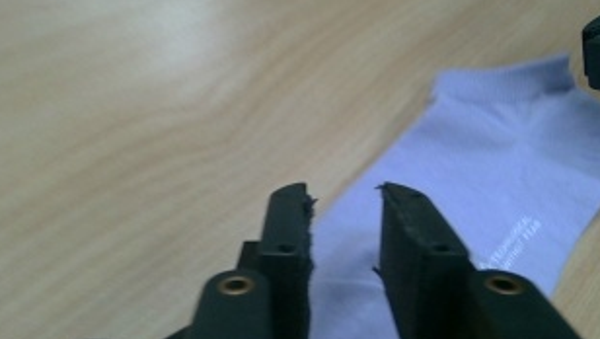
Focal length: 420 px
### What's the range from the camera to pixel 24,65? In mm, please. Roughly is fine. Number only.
202

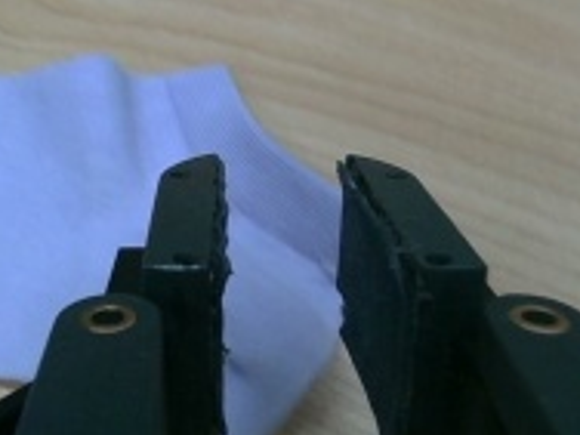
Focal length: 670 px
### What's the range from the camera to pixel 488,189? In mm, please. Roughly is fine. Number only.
165

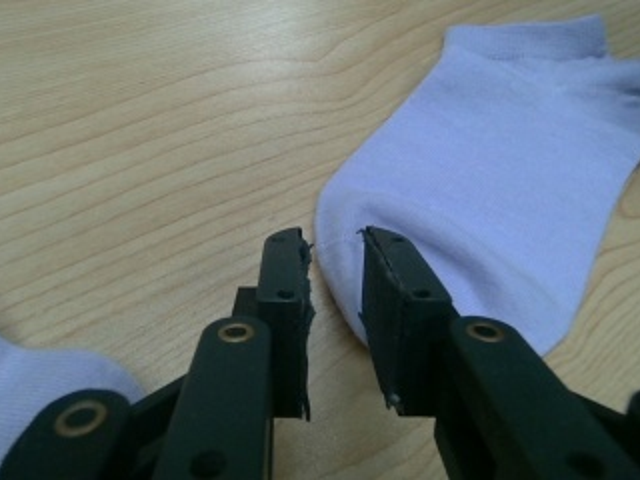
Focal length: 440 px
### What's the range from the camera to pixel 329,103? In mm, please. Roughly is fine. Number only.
168

